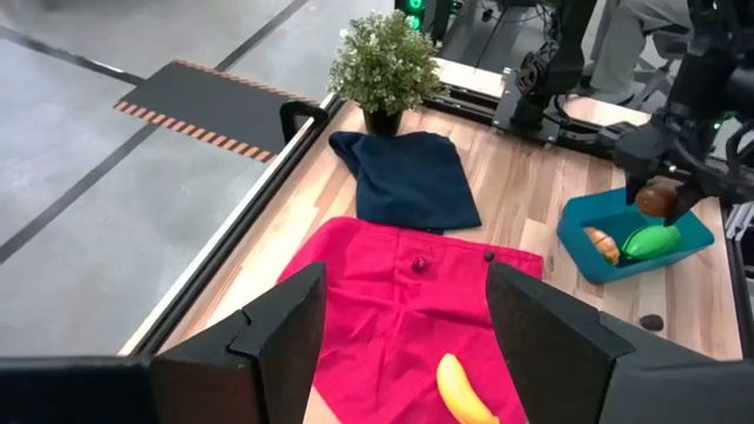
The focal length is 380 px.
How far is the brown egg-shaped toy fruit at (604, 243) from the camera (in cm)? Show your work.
Actual span: about 6.1 cm
Opposite edges: (590, 227), (618, 259)
Apparent span = sqrt((618 - 590)^2 + (259 - 227)^2) = 43 px
Distance = focal length * actual span / apparent span = 380 * 6.1 / 43 = 53.9 cm
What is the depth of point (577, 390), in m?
0.07
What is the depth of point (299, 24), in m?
2.65
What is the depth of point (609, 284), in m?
0.58
